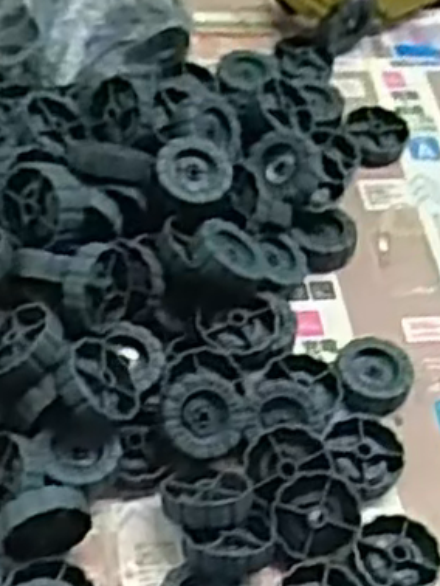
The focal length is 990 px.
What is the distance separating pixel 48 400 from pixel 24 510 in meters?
0.054

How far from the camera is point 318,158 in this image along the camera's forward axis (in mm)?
534

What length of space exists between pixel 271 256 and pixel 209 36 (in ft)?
0.628

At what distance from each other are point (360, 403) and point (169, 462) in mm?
99

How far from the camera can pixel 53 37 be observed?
588 millimetres

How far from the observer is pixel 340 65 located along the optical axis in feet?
2.145

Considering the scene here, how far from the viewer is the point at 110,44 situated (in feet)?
1.971

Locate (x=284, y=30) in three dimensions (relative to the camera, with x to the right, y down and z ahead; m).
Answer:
(0.041, -0.165, 0.667)

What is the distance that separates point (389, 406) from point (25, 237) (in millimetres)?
191

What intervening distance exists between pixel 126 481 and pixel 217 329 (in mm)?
93

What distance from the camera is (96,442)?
0.427 meters

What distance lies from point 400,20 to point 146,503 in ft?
1.299

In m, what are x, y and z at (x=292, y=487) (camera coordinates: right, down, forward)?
(0.031, 0.084, 0.424)

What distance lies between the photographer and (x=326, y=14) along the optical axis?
637 millimetres

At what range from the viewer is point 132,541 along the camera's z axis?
0.423 m

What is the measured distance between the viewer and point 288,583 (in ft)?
1.355

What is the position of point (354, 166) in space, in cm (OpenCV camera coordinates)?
(7.6, -7.0, 58.1)

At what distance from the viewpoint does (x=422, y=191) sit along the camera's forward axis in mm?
584
